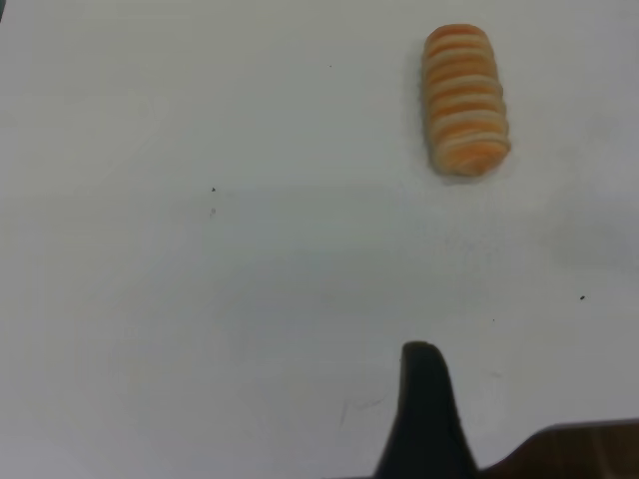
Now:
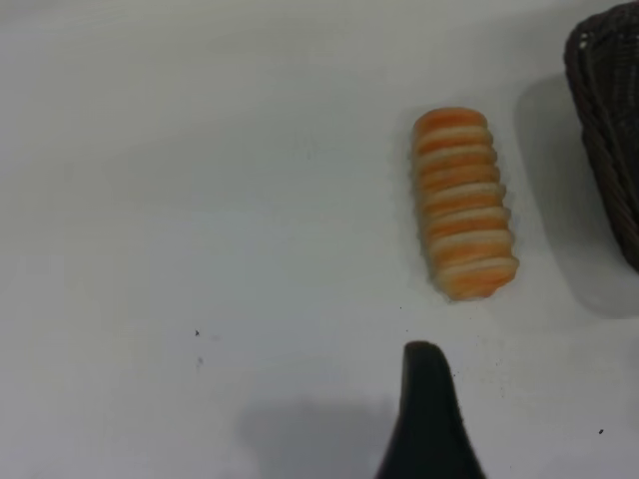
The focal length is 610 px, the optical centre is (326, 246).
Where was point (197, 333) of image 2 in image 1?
[213, 189]
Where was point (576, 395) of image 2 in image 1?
[560, 266]
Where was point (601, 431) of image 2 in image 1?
[582, 297]
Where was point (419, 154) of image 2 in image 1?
[429, 57]
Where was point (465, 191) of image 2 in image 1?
[467, 81]
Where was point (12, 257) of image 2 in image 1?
[57, 118]
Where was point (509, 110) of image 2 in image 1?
[510, 42]
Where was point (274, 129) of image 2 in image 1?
[301, 41]
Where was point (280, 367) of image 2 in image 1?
[284, 223]
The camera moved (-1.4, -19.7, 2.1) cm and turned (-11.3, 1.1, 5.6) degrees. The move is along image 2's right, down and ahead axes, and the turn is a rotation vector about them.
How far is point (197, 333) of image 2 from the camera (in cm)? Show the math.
Same point in image 1: (213, 189)
Lens distortion: small
Corrected for the turn = (213, 189) rotated by (11.3, -1.1, -5.6) degrees = (185, 76)
Shift in y = 76 − 333 = -257 px
Pixels from centre = 76 − 246 = -170 px
Depth = (focal length × move down − pixels from centre × move ahead) / shift = (610 × (-19.7) − (-170) × 2.1) / (-257) = (-12017 − (-357)) / (-257) = -11660 / (-257) = 45.4 cm
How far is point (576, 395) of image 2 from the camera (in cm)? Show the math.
Same point in image 1: (560, 266)
Lens distortion: small
Corrected for the turn = (560, 266) rotated by (11.3, -1.1, -5.6) degrees = (545, 122)
Shift in y = 122 − 395 = -273 px
Pixels from centre = 122 − 246 = -124 px
Depth = (focal length × move down − pixels from centre × move ahead) / shift = (610 × (-19.7) − (-124) × 2.1) / (-273) = (-12017 − (-260.4)) / (-273) = -11756.6 / (-273) = 43.1 cm
